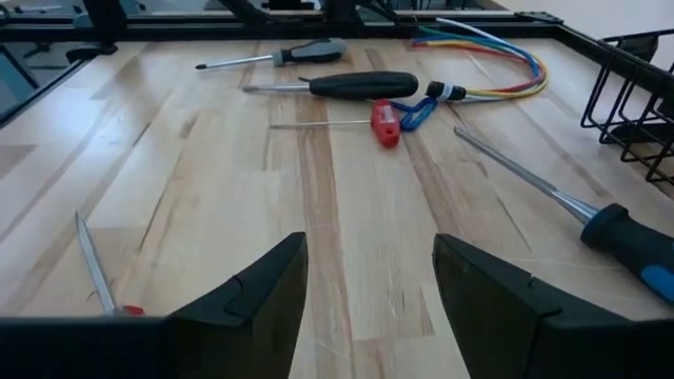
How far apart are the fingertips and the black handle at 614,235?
About 18.6 cm straight-line.

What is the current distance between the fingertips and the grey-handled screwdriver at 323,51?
The fingertips are 40.7 cm from the grey-handled screwdriver at 323,51.

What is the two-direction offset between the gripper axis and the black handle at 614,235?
The in-plane displacement from the gripper axis to the black handle at 614,235 amounts to 15.7 cm to the right and 4.3 cm down.

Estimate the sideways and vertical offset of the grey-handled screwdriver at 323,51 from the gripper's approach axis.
The in-plane displacement from the gripper axis to the grey-handled screwdriver at 323,51 amounts to 3.6 cm to the left and 7.2 cm up.

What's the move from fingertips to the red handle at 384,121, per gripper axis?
The move is 2.9 cm to the right, 0.4 cm up and 23.1 cm forward.

